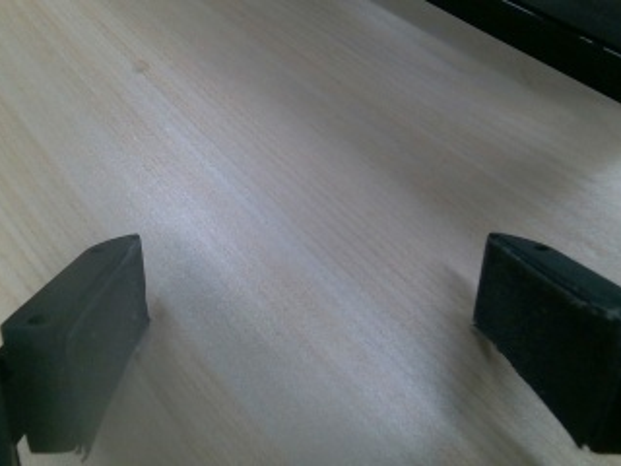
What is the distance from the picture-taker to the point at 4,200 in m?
0.112

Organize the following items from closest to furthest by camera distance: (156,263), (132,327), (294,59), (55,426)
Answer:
(55,426)
(132,327)
(156,263)
(294,59)

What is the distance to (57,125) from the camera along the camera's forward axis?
0.415 feet

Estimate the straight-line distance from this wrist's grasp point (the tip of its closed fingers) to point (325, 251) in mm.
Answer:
5

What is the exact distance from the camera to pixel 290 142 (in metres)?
0.128

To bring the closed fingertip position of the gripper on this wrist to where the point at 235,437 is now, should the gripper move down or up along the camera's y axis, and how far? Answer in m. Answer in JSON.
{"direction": "down", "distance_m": 0.037}

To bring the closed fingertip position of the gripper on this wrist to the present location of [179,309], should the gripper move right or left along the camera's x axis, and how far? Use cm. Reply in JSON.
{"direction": "left", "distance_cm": 3.1}

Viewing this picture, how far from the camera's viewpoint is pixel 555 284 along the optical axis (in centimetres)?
7.2

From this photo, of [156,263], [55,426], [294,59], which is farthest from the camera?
[294,59]

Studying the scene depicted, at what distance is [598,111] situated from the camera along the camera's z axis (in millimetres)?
141

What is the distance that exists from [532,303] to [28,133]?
0.143 meters

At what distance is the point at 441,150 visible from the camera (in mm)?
130

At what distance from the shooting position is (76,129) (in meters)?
0.126

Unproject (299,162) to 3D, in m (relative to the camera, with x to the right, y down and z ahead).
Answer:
(-0.003, -0.021, 0.125)

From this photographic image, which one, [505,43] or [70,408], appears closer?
[70,408]

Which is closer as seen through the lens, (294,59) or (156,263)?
(156,263)

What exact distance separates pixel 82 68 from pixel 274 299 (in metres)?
0.108

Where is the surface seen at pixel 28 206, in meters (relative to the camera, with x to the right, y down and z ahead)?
(-0.080, -0.007, 0.112)

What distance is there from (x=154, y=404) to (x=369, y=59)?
4.96 inches

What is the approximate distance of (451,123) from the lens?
0.135 metres

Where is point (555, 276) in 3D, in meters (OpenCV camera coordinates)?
(0.040, 0.007, 0.074)

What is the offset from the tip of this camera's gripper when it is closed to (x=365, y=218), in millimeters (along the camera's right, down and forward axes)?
(16, -10, 4)

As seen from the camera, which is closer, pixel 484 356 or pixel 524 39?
pixel 484 356

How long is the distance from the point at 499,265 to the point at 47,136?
130 millimetres

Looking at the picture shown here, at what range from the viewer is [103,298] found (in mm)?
68

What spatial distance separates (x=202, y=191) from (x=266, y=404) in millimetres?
60

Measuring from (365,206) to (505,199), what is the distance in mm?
39
